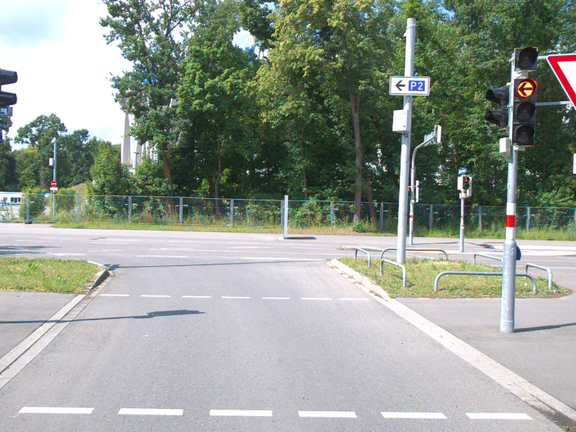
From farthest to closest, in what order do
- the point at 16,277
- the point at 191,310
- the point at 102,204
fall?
the point at 102,204 > the point at 16,277 > the point at 191,310

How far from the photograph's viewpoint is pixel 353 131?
43.5m

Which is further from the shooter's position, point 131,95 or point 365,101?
point 131,95

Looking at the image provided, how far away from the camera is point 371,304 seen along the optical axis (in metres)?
9.82

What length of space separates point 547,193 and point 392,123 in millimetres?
13458

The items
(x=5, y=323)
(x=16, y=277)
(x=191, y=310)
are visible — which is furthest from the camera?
(x=16, y=277)

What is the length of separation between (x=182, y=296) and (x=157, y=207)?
34676 mm

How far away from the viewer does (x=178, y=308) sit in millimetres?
9001

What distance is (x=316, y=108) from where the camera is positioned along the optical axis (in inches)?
1676

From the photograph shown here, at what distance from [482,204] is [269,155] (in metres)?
16.5

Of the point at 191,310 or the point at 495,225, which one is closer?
the point at 191,310

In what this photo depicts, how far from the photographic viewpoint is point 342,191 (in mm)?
43246

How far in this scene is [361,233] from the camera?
3884cm

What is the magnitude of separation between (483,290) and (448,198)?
127 ft

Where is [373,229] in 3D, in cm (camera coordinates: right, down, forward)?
(586, 89, 4126)

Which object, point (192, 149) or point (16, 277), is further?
point (192, 149)

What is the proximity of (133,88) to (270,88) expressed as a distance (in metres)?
9.61

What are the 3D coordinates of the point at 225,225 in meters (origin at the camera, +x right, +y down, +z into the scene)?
(-4.33, 0.65, 41.20)

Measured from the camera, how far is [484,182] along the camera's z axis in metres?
53.4

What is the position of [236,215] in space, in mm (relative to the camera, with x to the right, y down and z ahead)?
(-3676, -38, 42465)

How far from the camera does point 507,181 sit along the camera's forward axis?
44528mm

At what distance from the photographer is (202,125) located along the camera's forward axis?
45664 mm

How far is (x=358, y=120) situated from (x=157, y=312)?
32.1 metres
